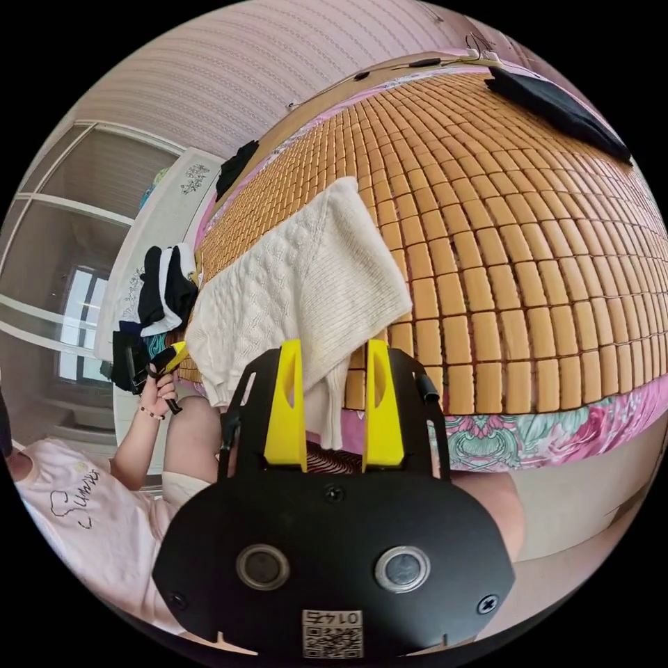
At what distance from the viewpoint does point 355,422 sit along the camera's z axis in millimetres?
211

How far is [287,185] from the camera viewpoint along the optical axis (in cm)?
41.7

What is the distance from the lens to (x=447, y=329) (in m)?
0.163

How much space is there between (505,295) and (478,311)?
0.031 m

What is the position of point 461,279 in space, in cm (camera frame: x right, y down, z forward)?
(11.9, -5.9, 15.9)

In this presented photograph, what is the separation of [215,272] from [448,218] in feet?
2.424

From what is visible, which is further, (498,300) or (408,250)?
(408,250)

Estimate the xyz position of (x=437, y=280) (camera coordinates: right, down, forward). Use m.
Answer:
(0.100, -0.060, 0.174)

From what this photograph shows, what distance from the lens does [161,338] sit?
0.725 metres

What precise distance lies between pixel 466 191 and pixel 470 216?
0.043 m

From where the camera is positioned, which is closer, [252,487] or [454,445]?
[252,487]

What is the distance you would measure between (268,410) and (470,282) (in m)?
0.192

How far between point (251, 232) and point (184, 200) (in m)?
1.416

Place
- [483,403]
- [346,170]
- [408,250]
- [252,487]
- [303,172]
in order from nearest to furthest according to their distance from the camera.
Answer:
1. [252,487]
2. [483,403]
3. [408,250]
4. [346,170]
5. [303,172]

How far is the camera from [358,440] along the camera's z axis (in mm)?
210

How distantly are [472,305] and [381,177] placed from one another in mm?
231

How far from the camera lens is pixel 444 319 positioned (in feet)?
0.544

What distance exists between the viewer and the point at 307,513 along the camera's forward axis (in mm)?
39

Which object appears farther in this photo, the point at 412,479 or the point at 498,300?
the point at 498,300

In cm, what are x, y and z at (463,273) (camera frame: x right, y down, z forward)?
(12.1, -6.4, 15.8)

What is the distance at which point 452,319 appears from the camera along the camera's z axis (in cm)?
16.1

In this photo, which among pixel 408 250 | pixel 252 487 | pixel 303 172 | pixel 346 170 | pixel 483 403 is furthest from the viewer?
pixel 303 172

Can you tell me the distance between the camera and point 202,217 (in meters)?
1.184
